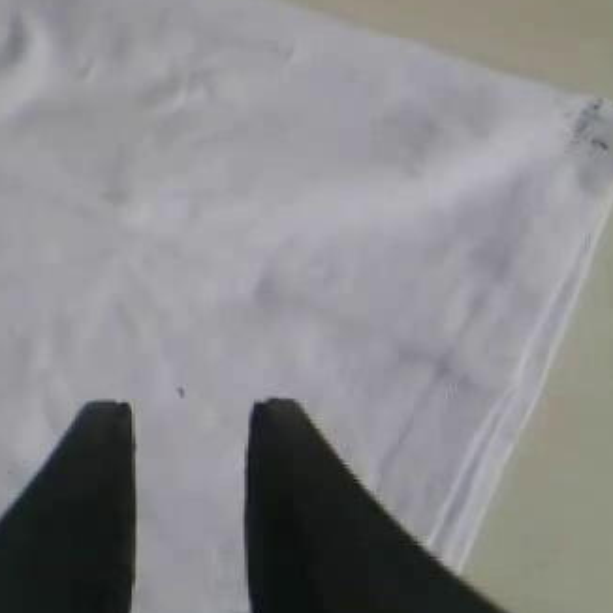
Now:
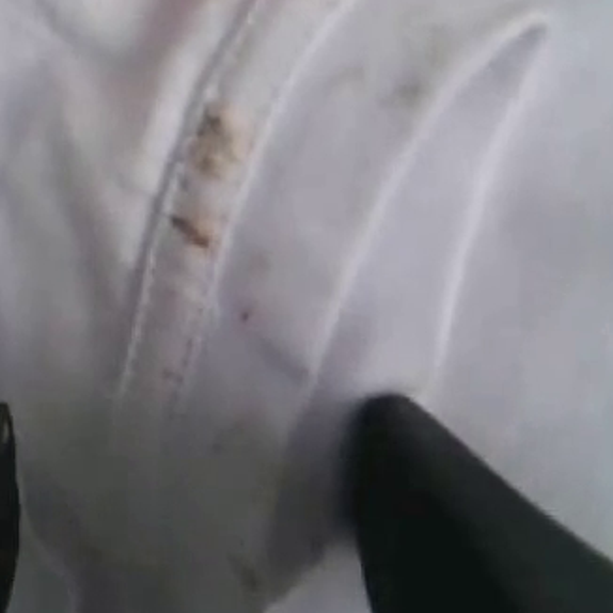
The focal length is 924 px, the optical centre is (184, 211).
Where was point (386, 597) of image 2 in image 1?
on the gripper
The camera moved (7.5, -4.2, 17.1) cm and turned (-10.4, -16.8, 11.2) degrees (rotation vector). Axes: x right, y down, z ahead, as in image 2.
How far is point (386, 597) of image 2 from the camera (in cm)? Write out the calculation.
Same point in image 1: it moves with the camera, so can't triangulate
Depth ≈ 10.9 cm
